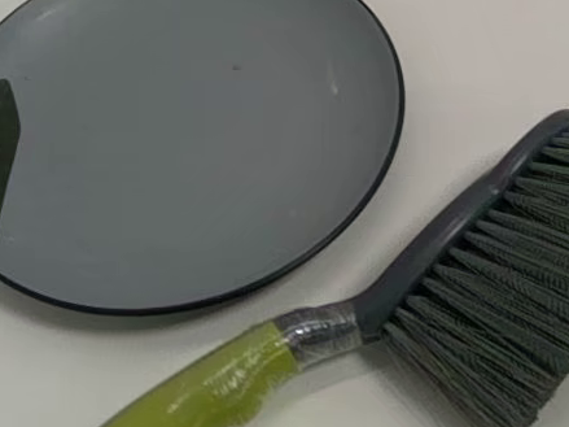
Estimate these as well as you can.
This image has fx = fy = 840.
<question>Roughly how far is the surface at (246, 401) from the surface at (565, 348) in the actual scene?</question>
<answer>About 11.5 cm.</answer>
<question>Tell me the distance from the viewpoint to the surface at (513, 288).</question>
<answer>About 30.9 cm.</answer>
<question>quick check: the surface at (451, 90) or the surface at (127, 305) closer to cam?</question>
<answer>The surface at (127, 305).</answer>
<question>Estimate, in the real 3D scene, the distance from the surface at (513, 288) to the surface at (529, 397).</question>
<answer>About 3.8 cm.</answer>
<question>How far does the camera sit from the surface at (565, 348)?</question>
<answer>About 29.6 cm.</answer>
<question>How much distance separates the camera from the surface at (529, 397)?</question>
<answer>About 29.9 cm.</answer>
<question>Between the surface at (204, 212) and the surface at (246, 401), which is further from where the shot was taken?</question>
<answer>The surface at (204, 212).</answer>
